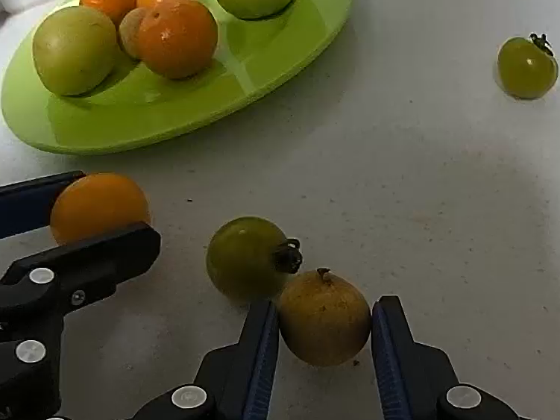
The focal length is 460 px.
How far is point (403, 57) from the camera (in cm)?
22.3
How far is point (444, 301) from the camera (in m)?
0.146
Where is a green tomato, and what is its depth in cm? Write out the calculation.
Pixel: (247, 259)
Edge pixels: (222, 293), (277, 226)
Span in pixels = sqrt((277 - 222)^2 + (293 - 226)^2) = 87 px
Real span: about 2.8 cm
Distance from the camera = focal length * real span / span in pixels = 460 * 2.8 / 87 = 14.8 cm
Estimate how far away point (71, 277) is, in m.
0.112
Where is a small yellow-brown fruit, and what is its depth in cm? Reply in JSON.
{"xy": [323, 319], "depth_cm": 11.5}
